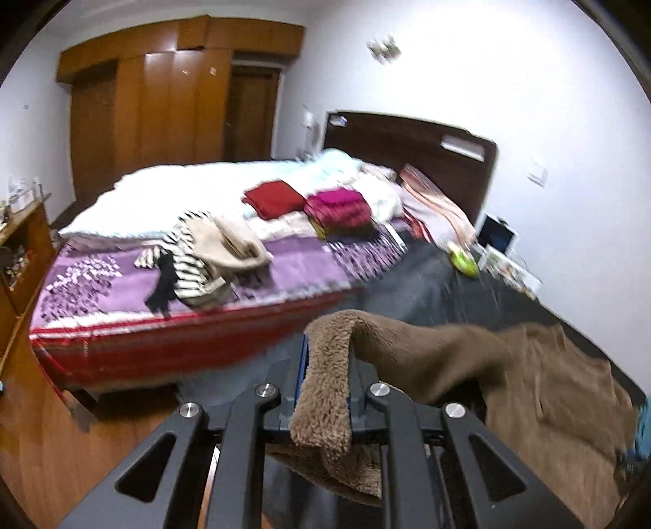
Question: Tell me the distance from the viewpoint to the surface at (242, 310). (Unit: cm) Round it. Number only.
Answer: 70

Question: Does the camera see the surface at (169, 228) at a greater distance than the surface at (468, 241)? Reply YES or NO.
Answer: NO

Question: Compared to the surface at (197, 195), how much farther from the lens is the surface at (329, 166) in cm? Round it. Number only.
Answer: 46

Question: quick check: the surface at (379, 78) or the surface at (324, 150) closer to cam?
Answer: surface at (379, 78)

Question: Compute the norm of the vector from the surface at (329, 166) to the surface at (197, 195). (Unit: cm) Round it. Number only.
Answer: 87

